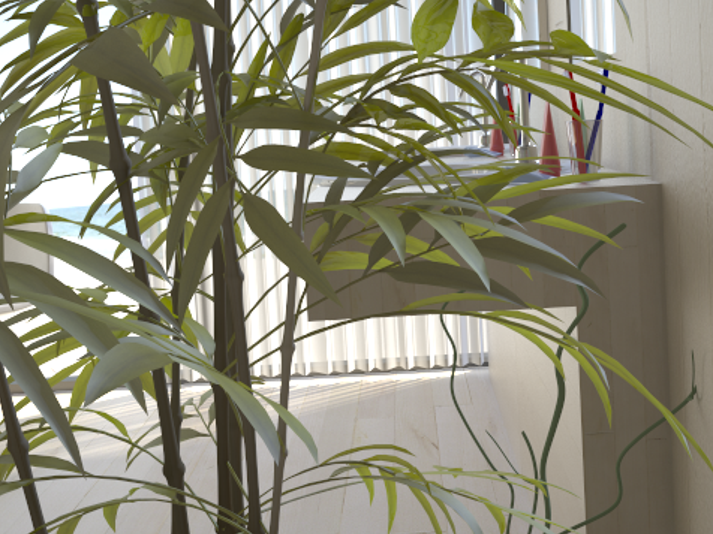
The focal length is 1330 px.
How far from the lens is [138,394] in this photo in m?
0.68

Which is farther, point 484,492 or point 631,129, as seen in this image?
point 484,492

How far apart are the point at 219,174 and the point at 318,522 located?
2.29 metres

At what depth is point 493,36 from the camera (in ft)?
1.97

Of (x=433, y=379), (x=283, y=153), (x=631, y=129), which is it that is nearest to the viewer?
(x=283, y=153)

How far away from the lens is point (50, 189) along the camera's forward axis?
14729mm

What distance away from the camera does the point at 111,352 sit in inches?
22.8

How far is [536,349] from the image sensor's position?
2620 mm

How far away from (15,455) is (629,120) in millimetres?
1528

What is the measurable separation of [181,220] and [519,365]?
2.45m

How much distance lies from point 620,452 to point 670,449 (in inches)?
2.9

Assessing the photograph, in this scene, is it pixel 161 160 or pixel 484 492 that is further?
pixel 484 492

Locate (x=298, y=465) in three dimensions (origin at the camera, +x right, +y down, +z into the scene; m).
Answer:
(-0.15, 0.51, 3.47)

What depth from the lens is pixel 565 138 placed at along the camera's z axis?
305 centimetres

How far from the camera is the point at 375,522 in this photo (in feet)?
9.66

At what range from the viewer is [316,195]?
2.11 meters

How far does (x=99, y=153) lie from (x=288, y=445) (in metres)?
2.81

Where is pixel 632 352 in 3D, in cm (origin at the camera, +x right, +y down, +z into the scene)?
(41, 13, 196)

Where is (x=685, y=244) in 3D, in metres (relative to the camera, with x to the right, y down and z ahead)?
(0.45, -0.03, 1.79)

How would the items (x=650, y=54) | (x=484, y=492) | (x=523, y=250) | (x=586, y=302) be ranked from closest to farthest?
(x=523, y=250), (x=586, y=302), (x=650, y=54), (x=484, y=492)

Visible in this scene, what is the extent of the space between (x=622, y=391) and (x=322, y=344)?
8.46 ft

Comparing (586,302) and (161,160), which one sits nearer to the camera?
(161,160)

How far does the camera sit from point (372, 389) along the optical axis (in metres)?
4.35
